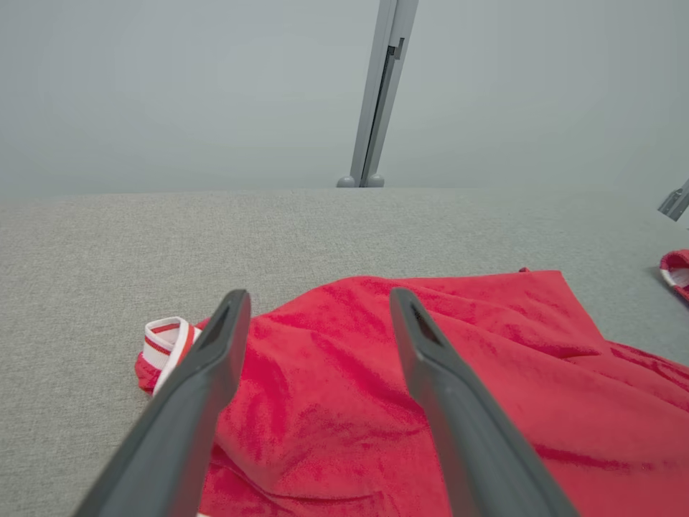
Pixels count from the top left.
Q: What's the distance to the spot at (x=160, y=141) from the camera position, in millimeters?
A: Roughly 577 millimeters.
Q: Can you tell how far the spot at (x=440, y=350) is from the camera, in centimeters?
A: It's about 7.7 centimeters away.
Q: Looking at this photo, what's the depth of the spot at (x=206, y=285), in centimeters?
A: Somewhere near 28.3 centimeters.
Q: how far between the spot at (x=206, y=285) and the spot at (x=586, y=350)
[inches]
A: About 11.5 inches, straight-line.
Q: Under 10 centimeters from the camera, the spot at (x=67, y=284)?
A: no
